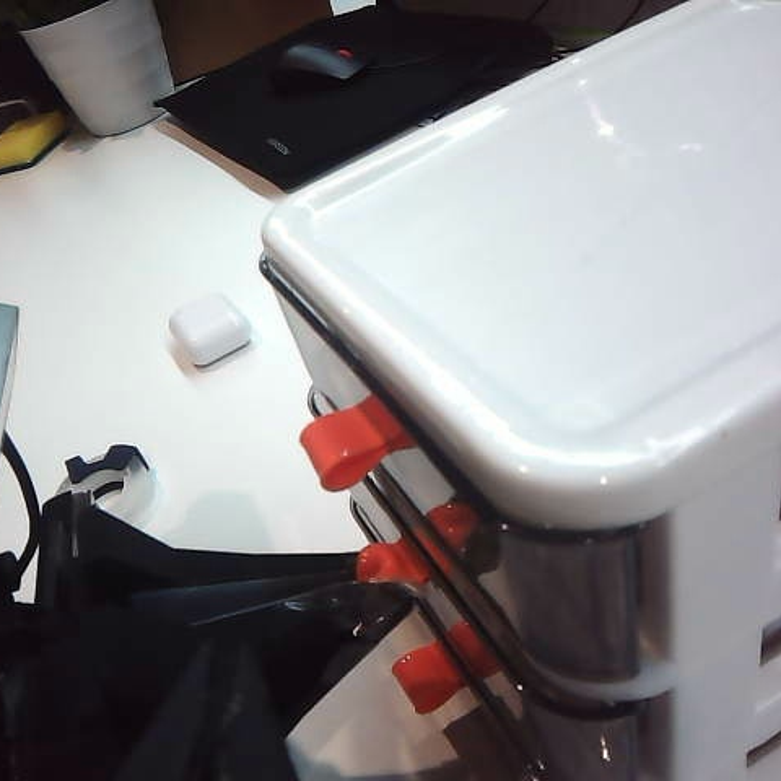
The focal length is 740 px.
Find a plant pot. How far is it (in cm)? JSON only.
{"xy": [101, 56], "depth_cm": 83.2}
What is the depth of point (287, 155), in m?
0.61
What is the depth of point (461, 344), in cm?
12.9
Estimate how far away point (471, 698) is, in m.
0.24
